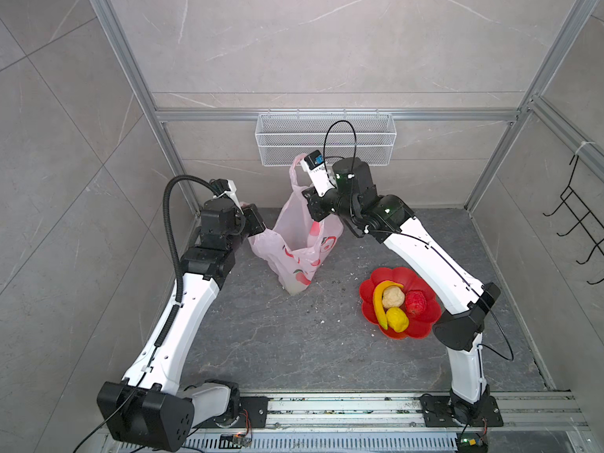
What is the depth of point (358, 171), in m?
0.515
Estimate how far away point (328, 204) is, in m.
0.619
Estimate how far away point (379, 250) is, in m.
1.094
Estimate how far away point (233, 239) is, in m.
0.590
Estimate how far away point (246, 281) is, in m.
1.007
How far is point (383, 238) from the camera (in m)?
0.531
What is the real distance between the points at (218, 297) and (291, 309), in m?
0.250
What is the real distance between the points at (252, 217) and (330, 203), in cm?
18.3
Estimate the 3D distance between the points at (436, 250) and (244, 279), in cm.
70.7
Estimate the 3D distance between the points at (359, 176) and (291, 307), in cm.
57.9
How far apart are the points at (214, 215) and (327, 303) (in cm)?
55.1
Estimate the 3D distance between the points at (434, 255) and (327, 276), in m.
0.560
